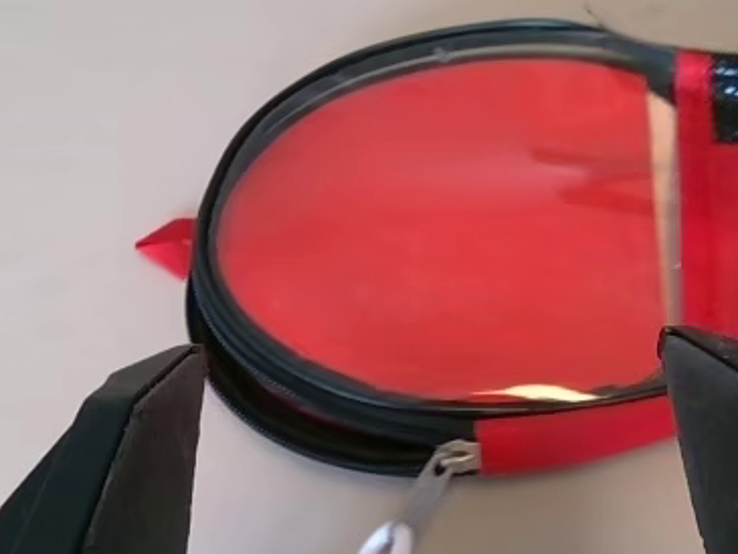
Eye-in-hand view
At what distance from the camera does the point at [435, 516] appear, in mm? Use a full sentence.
The point at [435, 516] is at a depth of 214 mm.
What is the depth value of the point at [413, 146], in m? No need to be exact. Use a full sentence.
In camera coordinates, the point at [413, 146] has a depth of 0.28 m.
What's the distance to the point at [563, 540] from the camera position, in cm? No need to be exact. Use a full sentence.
In camera coordinates, the point at [563, 540] has a depth of 20 cm.
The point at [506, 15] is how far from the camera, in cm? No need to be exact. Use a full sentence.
The depth of the point at [506, 15] is 34 cm.
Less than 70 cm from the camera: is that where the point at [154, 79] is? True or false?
true
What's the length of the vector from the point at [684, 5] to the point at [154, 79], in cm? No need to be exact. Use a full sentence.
A string stretched from the point at [684, 5] to the point at [154, 79] would measure 22 cm.
